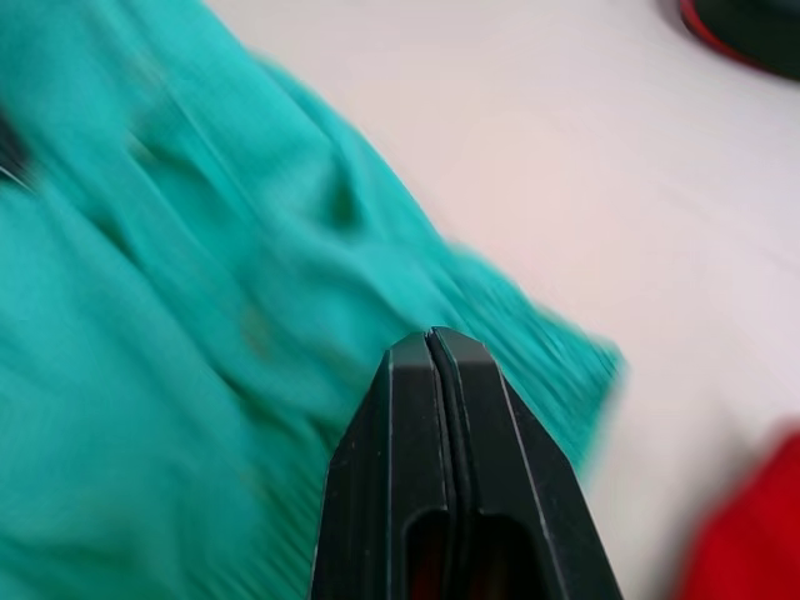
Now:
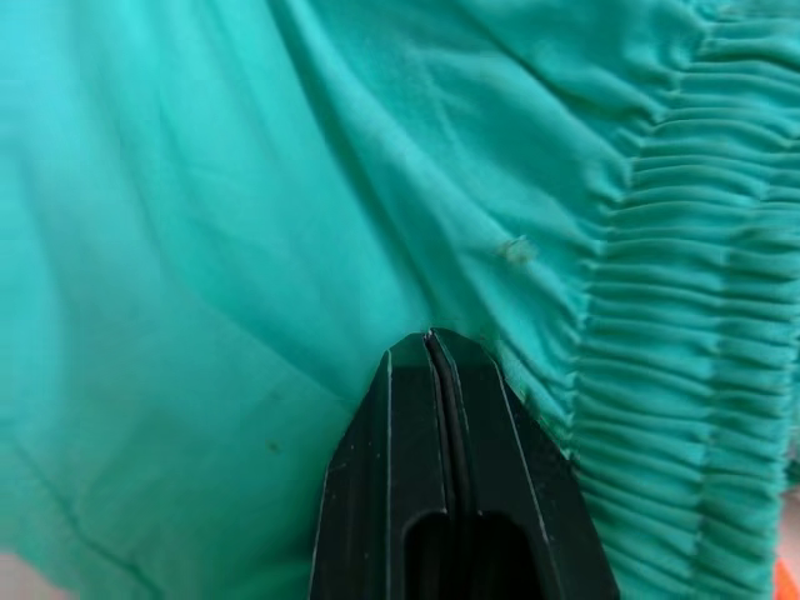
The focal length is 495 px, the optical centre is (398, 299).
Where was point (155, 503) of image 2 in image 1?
out of view
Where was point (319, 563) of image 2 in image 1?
on the gripper
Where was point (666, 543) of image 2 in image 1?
out of view
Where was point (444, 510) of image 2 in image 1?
on the gripper
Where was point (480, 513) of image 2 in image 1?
on the gripper
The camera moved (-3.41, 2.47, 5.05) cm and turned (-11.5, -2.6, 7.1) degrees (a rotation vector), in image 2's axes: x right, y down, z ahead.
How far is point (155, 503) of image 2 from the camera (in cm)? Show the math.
Same point in image 1: out of view, so can't triangulate
Depth ≈ 7.5 cm
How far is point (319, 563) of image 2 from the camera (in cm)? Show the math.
Same point in image 1: it moves with the camera, so can't triangulate
Depth ≈ 5.8 cm
